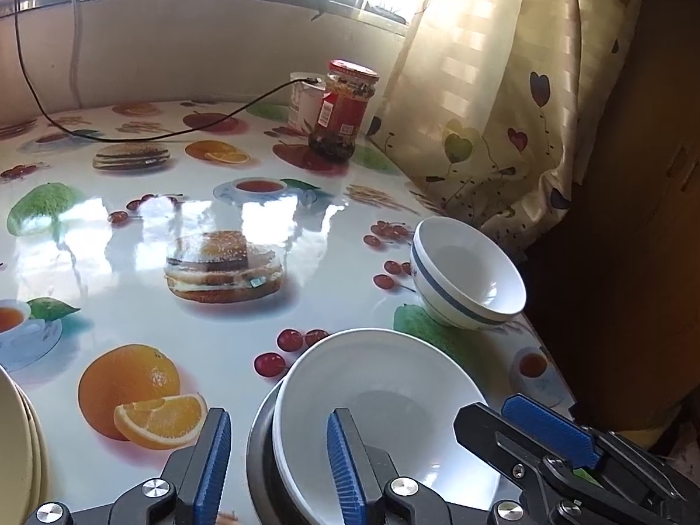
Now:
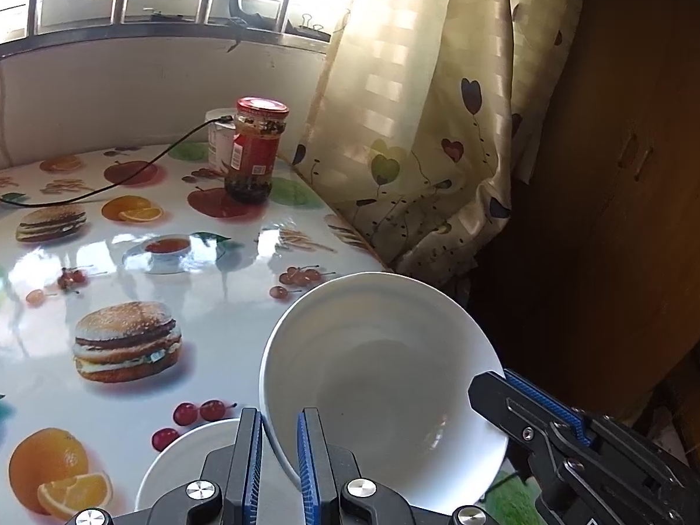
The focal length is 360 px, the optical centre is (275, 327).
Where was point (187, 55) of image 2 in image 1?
[271, 18]
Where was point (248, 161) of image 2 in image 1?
[336, 120]
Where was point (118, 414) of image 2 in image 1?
[216, 335]
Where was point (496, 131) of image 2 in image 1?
[562, 124]
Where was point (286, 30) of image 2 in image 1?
[365, 8]
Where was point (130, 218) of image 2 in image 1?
[216, 159]
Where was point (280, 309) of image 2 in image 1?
[375, 255]
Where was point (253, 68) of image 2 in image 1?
[333, 40]
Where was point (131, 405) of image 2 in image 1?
[231, 327]
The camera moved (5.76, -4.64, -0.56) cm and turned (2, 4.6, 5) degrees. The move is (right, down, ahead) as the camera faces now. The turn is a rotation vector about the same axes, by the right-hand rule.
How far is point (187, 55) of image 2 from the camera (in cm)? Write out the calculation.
In image 1: (271, 18)
Lens distortion: too large to triangulate
Estimated depth ≈ 44.8 cm
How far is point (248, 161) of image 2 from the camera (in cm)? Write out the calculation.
In image 1: (336, 120)
Lens distortion: too large to triangulate
Estimated depth ≈ 41.7 cm
